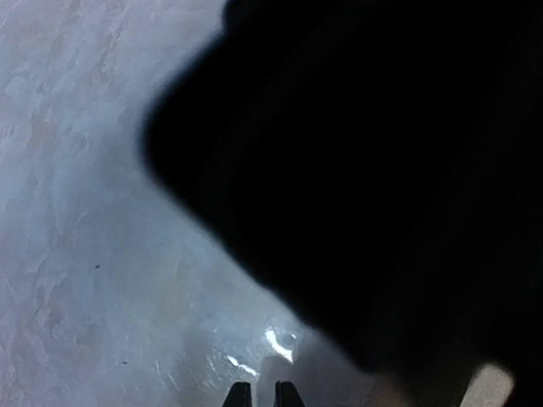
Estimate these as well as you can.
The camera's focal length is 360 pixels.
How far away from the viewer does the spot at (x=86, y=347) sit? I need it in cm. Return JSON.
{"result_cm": 12.0}

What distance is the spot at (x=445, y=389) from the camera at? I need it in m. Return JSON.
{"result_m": 0.102}

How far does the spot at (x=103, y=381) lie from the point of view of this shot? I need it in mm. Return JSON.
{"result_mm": 116}

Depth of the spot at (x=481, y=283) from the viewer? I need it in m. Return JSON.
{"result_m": 0.109}

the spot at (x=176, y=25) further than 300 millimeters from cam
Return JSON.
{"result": false}

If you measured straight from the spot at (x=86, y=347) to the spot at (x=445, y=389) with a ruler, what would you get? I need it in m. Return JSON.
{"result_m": 0.133}

